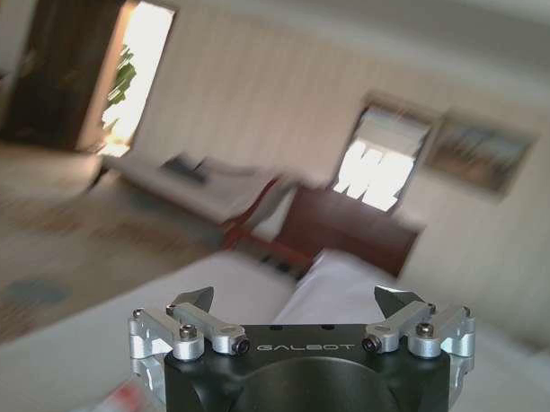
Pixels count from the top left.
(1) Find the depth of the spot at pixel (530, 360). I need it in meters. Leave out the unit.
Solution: 1.470
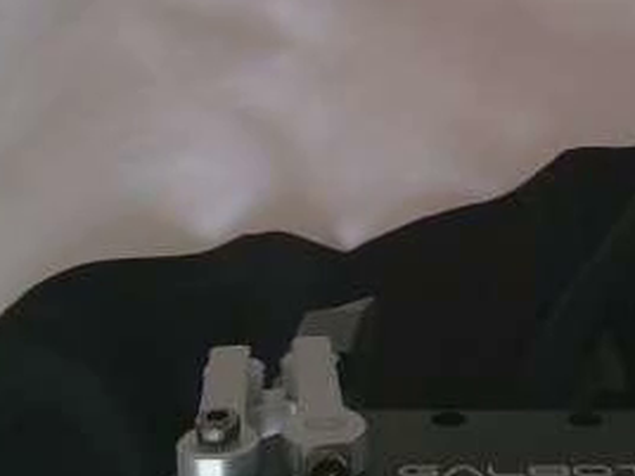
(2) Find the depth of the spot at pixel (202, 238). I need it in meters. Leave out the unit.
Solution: 0.345
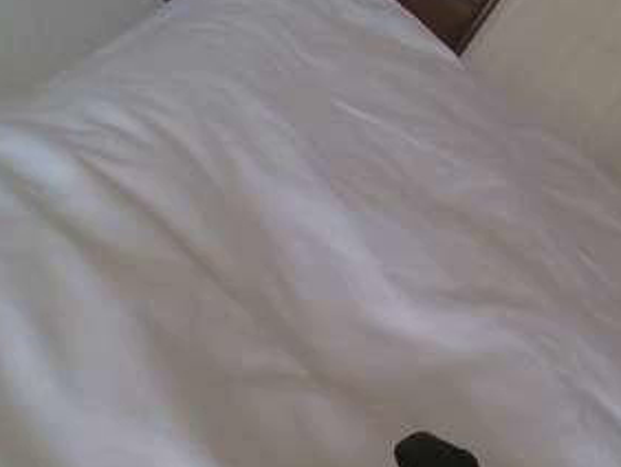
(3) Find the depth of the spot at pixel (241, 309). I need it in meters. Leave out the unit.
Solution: 0.325
